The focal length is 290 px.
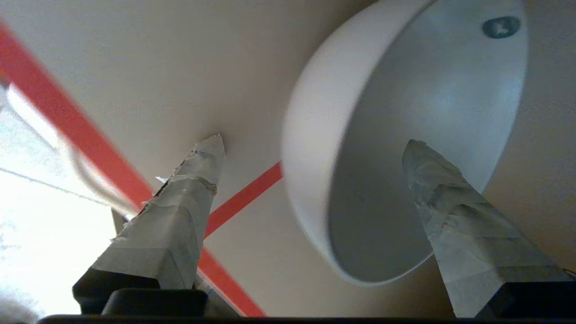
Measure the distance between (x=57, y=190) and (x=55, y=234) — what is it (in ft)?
0.310

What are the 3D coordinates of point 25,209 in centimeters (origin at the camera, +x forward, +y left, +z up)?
(51.4, 47.0, -7.7)

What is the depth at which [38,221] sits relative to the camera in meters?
0.532

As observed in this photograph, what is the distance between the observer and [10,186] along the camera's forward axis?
19.23 inches

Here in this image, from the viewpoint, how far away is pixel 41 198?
520mm

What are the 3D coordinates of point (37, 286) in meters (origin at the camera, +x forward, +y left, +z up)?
(0.576, 0.502, -0.238)

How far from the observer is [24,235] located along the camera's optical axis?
529 mm

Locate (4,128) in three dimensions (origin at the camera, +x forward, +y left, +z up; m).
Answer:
(0.457, 0.450, 0.062)

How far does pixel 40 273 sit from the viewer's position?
0.569 m

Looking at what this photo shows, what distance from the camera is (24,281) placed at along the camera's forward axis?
0.561 m

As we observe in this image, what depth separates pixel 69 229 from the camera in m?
0.567

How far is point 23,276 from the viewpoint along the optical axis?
556 mm

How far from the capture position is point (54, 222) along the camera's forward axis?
54.7 centimetres
